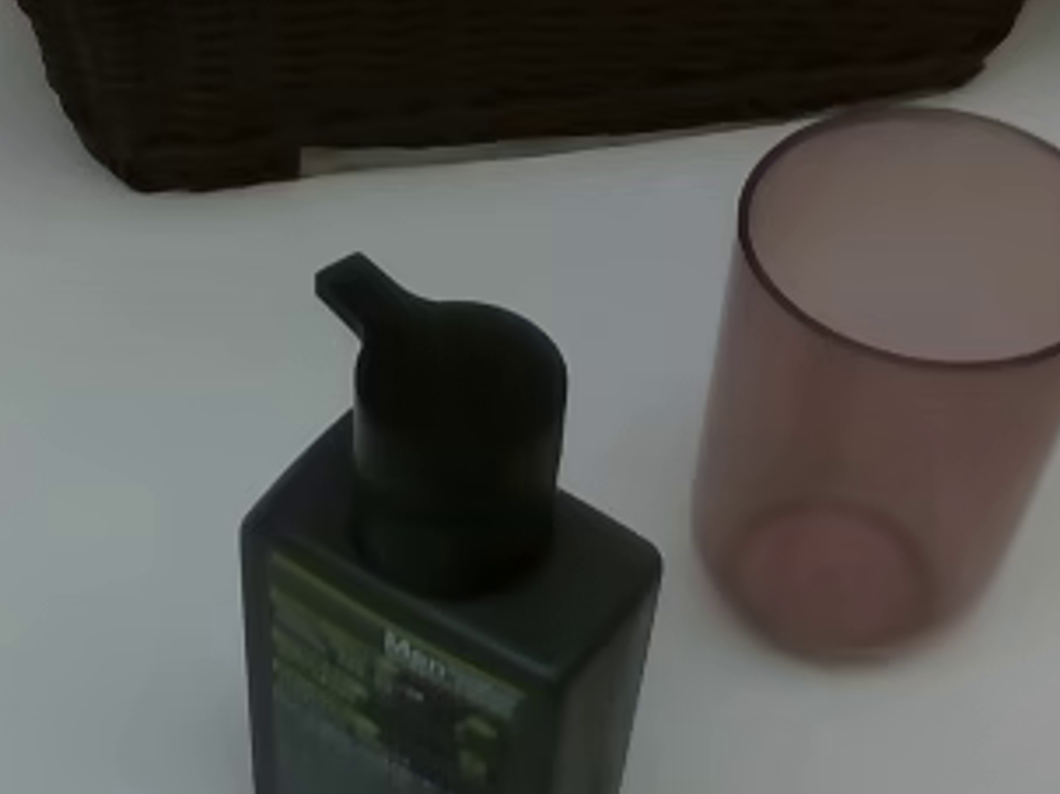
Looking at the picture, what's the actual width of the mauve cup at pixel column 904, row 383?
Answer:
6.4 centimeters
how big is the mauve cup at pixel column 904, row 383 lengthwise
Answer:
11.2 centimeters
